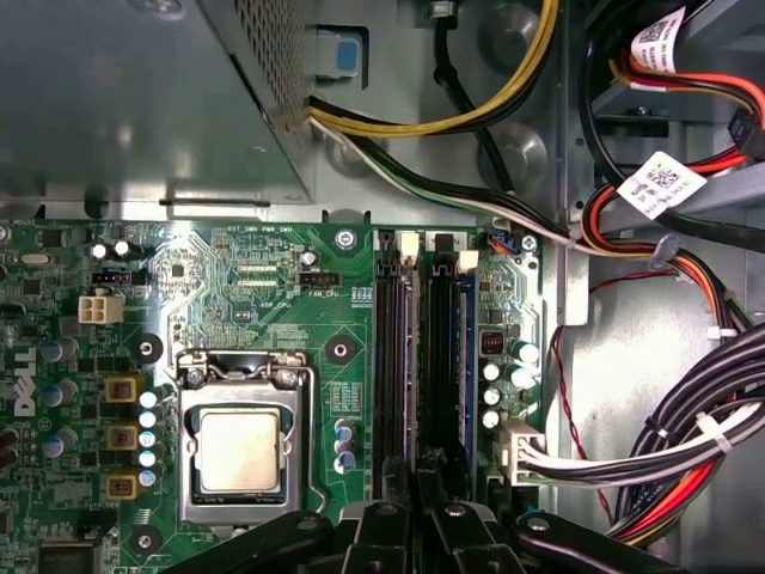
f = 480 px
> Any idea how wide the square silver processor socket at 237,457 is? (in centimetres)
Approximately 3.1 cm.
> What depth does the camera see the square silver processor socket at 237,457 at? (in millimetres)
Approximately 178 mm.
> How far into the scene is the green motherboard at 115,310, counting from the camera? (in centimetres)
Approximately 17.5 cm.
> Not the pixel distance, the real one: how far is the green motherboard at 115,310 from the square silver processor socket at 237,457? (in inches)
Approximately 2.8 in.
